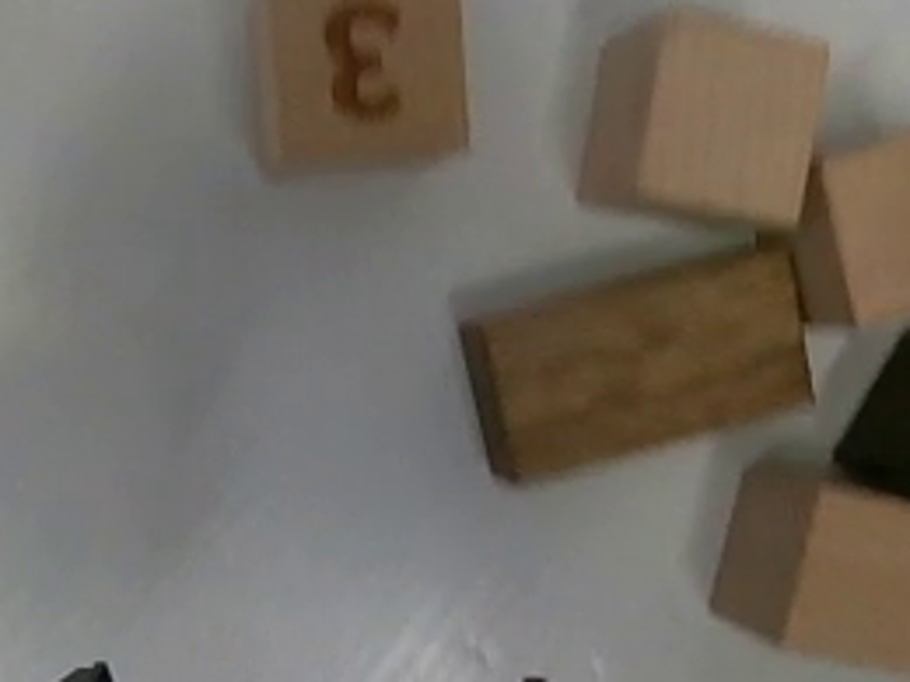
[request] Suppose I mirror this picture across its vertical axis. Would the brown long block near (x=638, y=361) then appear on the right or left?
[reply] Left.
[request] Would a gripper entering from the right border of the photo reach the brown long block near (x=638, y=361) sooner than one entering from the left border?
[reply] Yes.
